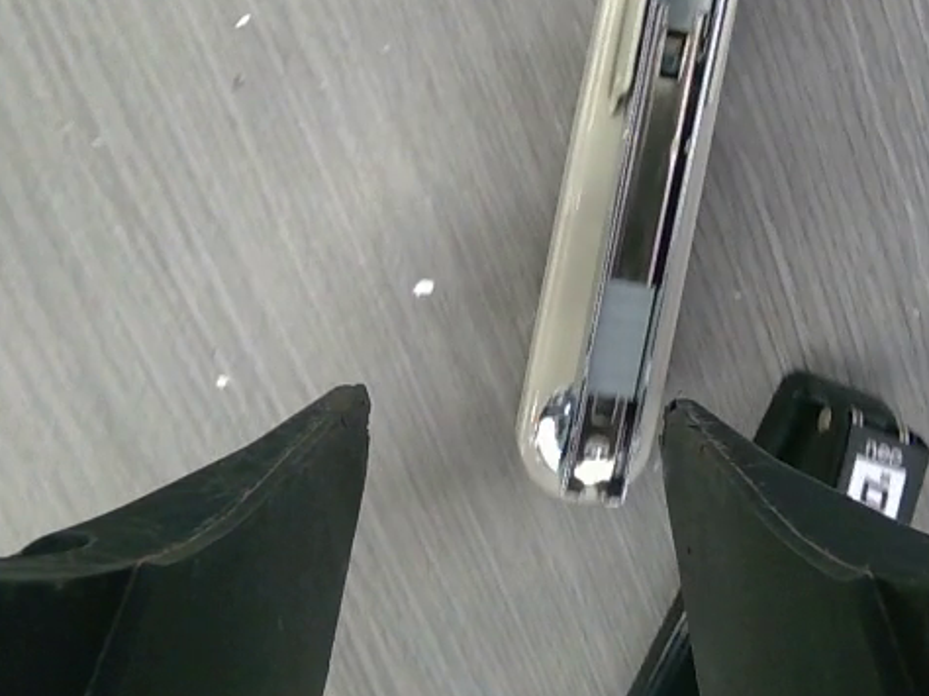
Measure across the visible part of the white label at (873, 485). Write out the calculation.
True size: about 1.3 cm
Edge pixels: (851, 478), (902, 494)
Size in the image = sqrt((902 - 851)^2 + (494 - 478)^2) = 53 px
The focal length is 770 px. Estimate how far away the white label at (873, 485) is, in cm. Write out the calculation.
Depth = focal length * true size / size in the image = 770 * 1.3 / 53 = 18.9 cm
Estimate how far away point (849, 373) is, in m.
0.210
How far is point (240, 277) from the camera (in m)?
0.205
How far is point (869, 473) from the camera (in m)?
0.178
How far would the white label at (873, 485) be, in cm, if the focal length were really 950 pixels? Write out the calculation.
Depth = focal length * true size / size in the image = 950 * 1.3 / 53 = 23.3 cm
